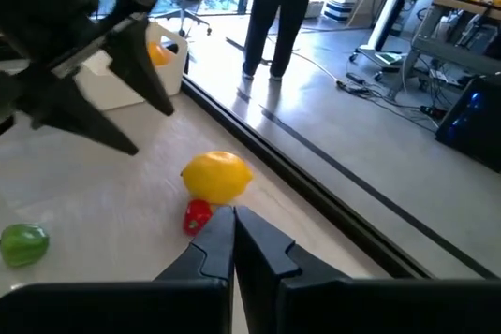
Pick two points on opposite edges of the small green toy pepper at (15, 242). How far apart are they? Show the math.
Real span ≈ 3.4 cm
Edges: (7, 226), (26, 264)
Span in pixels = √((26 − 7)² + (264 − 226)²) = 42 px
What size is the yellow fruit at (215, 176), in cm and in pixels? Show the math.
Real span ≈ 6.2 cm
Edges: (191, 194), (240, 159)
Span in pixels = √((240 − 191)² + (194 − 159)²) = 60 px
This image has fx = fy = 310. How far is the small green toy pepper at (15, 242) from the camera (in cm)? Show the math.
Depth = focal length × real span / span in pixels = 310 × 3.4 / 42 = 25.1 cm
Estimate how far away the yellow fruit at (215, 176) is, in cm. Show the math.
Depth = focal length × real span / span in pixels = 310 × 6.2 / 60 = 32.0 cm
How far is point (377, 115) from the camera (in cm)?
248.6
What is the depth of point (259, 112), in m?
2.299
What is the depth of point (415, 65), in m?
2.804
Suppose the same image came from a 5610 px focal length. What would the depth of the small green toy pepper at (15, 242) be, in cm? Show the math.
Depth = focal length × real span / span in pixels = 5610 × 3.4 / 42 = 454.1 cm
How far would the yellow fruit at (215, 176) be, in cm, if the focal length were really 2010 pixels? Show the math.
Depth = focal length × real span / span in pixels = 2010 × 6.2 / 60 = 207.7 cm
